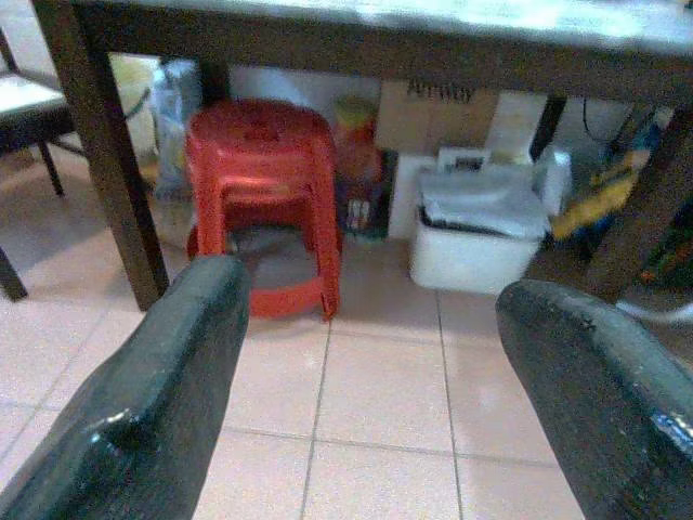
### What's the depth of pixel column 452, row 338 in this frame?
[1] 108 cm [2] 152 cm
1

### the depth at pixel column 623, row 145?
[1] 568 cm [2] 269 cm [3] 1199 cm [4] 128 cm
4

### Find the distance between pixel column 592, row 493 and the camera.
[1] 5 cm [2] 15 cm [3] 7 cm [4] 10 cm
3

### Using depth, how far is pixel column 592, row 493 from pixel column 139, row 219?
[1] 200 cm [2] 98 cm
2

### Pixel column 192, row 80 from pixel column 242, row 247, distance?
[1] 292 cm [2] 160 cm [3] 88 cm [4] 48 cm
4

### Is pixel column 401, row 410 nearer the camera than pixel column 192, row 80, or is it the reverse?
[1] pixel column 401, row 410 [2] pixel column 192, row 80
1

